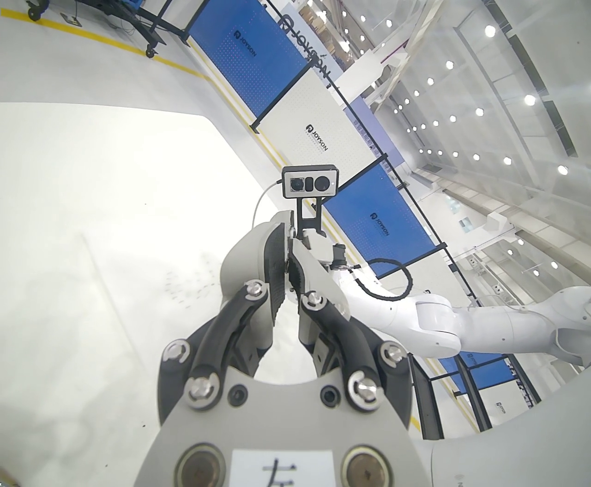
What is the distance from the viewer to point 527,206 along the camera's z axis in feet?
14.206

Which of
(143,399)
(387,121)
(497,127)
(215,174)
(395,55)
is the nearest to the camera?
(143,399)

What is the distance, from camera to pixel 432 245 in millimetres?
2873

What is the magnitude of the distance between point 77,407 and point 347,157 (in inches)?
119.30

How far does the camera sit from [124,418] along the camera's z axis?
0.678 ft

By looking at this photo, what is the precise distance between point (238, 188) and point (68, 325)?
458mm

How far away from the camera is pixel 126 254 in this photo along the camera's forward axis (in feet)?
0.941

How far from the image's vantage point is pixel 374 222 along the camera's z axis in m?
2.994

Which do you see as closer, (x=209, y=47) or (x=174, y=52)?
(x=174, y=52)

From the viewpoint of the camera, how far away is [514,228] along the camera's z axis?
14.797 feet

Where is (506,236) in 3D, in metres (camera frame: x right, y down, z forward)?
(4.884, -0.162, 4.648)

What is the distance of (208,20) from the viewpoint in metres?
2.545

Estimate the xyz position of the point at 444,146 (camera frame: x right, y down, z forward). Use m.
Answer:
(4.210, -2.600, 5.699)

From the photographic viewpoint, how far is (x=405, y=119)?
5.811m

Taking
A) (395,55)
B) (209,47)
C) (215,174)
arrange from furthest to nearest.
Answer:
(395,55) → (209,47) → (215,174)

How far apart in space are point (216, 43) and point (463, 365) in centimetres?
425.1

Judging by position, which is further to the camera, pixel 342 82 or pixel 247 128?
pixel 342 82

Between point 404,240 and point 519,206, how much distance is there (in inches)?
155.62

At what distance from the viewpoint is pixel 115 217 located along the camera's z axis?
0.299 metres

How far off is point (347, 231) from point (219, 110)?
2237 mm

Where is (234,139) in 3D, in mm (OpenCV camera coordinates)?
(-580, -1139, 2399)

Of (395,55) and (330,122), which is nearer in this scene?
(330,122)

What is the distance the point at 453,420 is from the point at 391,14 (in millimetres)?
7324
